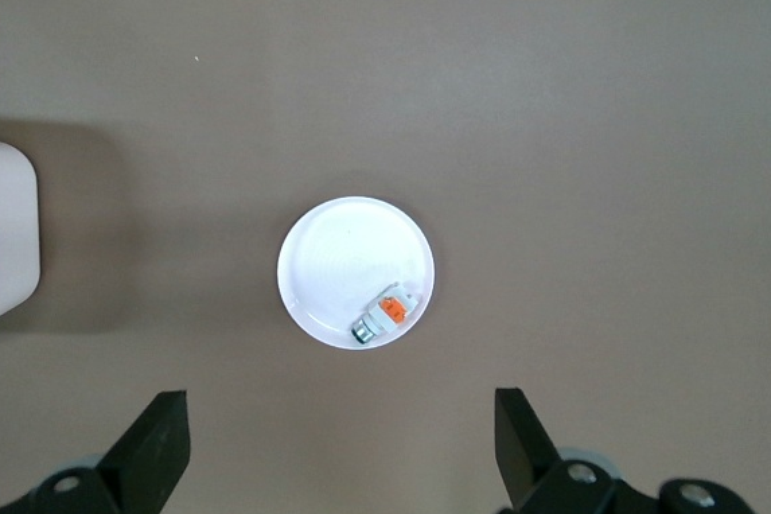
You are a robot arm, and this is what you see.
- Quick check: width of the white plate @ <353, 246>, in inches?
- ~7 in.
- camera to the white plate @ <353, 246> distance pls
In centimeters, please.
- ~62 cm.
